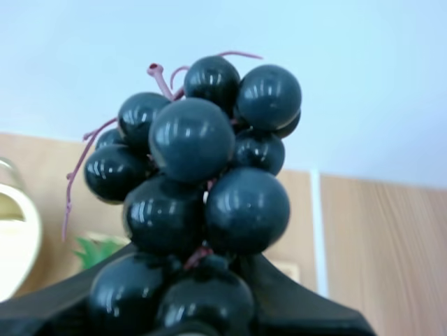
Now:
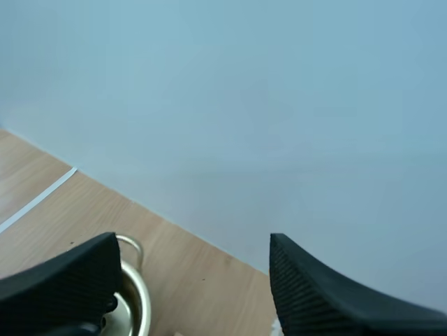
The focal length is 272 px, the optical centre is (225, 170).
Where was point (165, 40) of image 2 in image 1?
out of view
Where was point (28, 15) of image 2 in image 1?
out of view
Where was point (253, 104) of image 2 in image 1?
out of view
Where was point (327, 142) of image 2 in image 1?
out of view
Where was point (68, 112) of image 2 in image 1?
out of view
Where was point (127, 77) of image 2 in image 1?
out of view
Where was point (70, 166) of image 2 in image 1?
out of view
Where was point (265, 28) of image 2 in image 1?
out of view
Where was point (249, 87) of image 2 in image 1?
out of view
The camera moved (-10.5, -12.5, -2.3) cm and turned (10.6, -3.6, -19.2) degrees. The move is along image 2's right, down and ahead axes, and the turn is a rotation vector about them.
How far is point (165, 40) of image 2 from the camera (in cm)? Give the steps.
Match in image 1: out of view, so can't triangulate
Depth ~ 25.6 cm
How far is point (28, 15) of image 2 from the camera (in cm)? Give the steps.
Match in image 1: out of view, so can't triangulate
Depth ~ 31.5 cm
